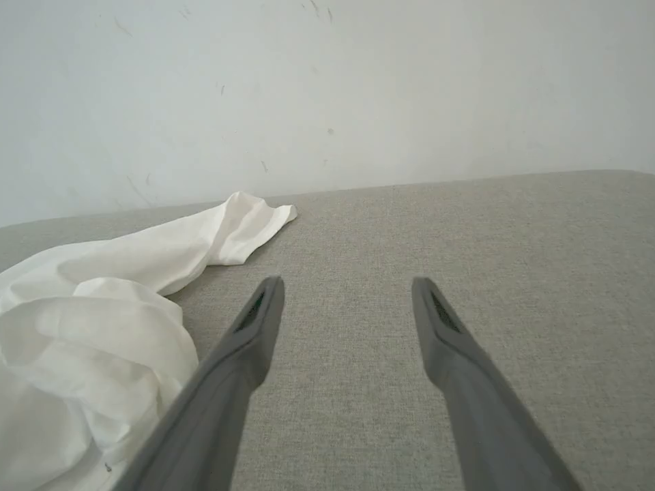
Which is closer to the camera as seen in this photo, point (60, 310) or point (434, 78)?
point (60, 310)

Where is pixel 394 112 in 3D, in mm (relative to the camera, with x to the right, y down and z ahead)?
(96, -192, 482)

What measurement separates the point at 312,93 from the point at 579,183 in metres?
0.363

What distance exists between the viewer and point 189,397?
68 mm

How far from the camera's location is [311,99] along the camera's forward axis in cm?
49.0

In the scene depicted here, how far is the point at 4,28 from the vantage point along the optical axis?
497mm

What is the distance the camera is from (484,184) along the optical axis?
0.387 meters

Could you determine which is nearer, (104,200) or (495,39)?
(495,39)

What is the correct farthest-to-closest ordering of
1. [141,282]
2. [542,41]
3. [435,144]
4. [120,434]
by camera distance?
[435,144], [542,41], [141,282], [120,434]

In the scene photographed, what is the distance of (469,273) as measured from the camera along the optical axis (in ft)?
0.848

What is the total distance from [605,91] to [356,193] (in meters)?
0.363

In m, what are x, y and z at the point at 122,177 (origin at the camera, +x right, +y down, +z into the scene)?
(-0.374, -0.124, 0.633)

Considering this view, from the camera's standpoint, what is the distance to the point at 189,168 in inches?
23.55

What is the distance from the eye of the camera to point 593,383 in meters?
0.175

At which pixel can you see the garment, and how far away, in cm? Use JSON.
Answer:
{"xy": [52, 341], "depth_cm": 17.4}

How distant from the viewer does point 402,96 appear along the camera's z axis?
0.466m

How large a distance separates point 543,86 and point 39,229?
72.9 cm

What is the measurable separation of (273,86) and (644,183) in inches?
19.06
